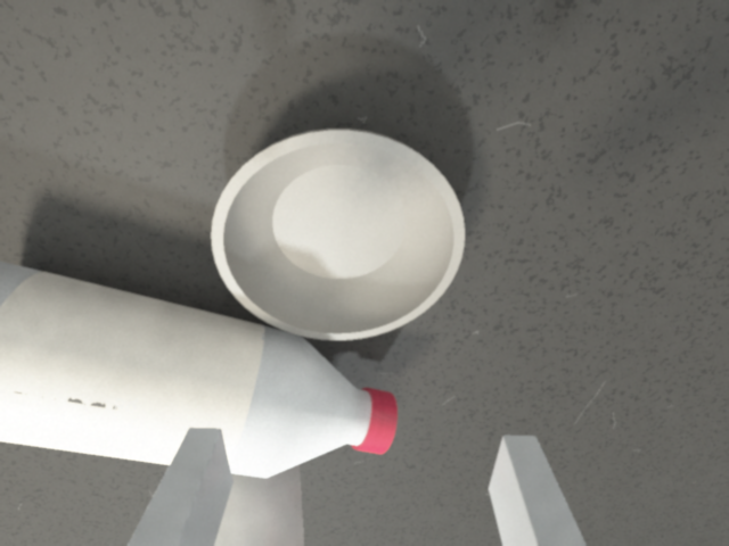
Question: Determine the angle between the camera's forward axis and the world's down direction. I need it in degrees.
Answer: roughly 38°

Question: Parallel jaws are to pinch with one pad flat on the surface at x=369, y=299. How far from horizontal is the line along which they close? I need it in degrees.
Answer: roughly 46°

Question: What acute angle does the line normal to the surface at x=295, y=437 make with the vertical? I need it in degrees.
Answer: roughly 41°

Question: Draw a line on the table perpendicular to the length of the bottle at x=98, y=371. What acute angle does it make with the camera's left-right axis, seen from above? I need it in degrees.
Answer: roughly 62°

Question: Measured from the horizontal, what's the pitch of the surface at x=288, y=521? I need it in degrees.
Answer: roughly 83°

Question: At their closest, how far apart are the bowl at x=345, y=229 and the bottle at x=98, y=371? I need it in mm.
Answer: roughly 5 millimetres

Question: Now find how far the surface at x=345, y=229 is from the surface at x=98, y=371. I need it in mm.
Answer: roughly 104 millimetres

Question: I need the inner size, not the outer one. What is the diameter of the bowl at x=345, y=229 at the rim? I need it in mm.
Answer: roughly 86 millimetres

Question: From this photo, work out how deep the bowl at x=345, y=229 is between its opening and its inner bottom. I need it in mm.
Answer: roughly 19 millimetres

